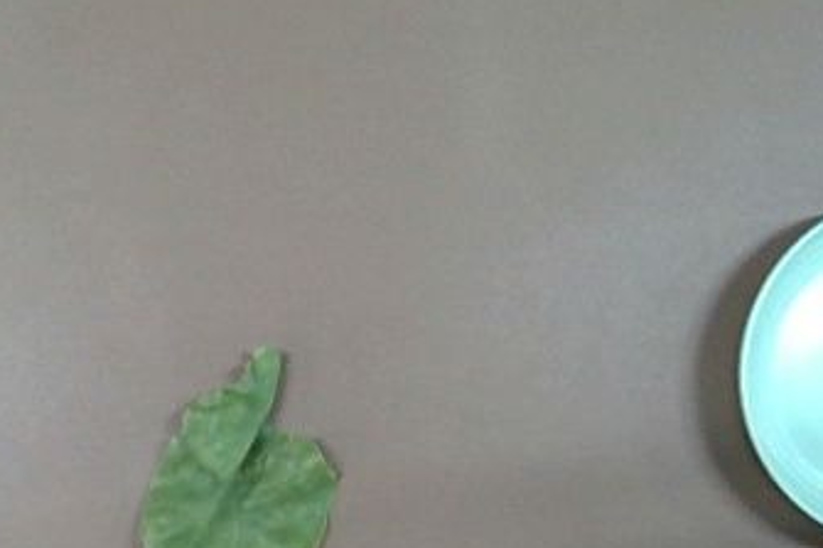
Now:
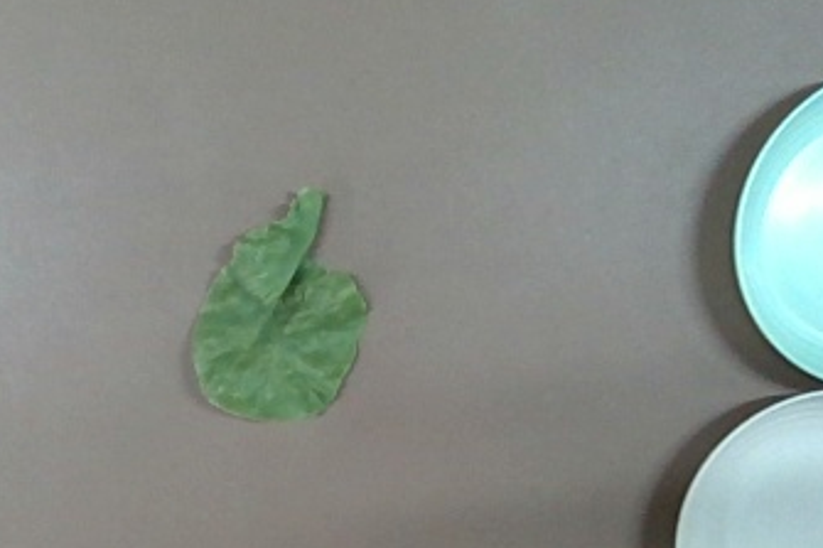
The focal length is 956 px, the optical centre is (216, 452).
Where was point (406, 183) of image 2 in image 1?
[373, 337]
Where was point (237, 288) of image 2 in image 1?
[189, 460]
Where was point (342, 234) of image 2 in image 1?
[305, 396]
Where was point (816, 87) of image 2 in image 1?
[815, 220]
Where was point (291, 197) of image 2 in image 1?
[246, 359]
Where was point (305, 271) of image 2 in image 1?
[265, 438]
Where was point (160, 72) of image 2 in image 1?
[98, 228]
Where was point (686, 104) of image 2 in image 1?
[674, 243]
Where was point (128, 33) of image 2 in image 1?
[62, 188]
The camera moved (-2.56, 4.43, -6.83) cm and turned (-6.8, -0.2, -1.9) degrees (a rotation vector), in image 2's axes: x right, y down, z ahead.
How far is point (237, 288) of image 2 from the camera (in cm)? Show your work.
Match in image 1: (189, 460)
Lens distortion: small
Corrected for the turn = (189, 460) rotated by (6.8, 0.2, 1.9) degrees = (194, 345)
Shift in y = 345 - 288 = 57 px
Pixels from centre = 345 - 452 = -107 px
Depth = (focal length * move down - pixels from centre * move ahead) / shift = (956 * 4.43 - (-107) * (-6.83)) / 57 = (4235.08 - 730.81) / 57 = 3504.27 / 57 = 61.5 cm
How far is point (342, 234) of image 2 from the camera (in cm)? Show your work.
Match in image 1: (305, 396)
Lens distortion: small
Corrected for the turn = (305, 396) rotated by (6.8, 0.2, 1.9) degrees = (313, 284)
Shift in y = 284 - 234 = 50 px
Pixels from centre = 284 - 452 = -168 px
Depth = (focal length * move down - pixels from centre * move ahead) / shift = (956 * 4.43 - (-168) * (-6.83)) / 50 = (4235.08 - 1147.44) / 50 = 3087.64 / 50 = 61.8 cm
